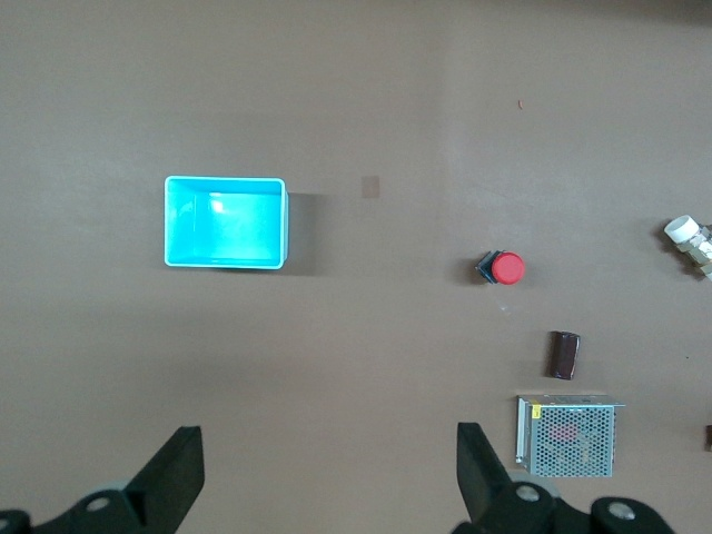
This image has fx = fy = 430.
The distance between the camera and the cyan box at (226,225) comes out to 59.1 cm.
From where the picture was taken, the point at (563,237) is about 58.9 cm away.
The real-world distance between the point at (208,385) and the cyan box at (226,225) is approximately 22.7 cm.
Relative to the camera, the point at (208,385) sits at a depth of 60.6 cm.
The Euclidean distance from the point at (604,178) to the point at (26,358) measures 84.4 cm.
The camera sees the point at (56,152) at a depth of 58.4 cm.
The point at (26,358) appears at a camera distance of 60.5 cm.
